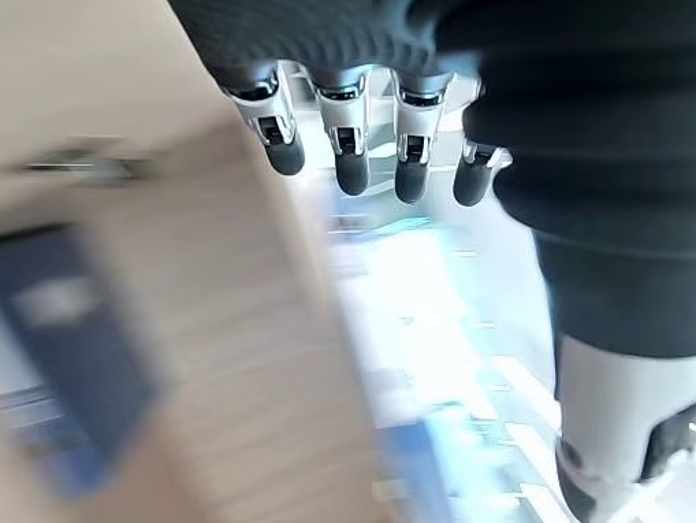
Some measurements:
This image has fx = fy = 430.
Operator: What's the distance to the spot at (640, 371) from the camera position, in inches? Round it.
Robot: 2
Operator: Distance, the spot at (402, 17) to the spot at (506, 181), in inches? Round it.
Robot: 1
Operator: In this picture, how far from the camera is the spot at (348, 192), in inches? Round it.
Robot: 8
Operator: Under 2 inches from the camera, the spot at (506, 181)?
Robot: no
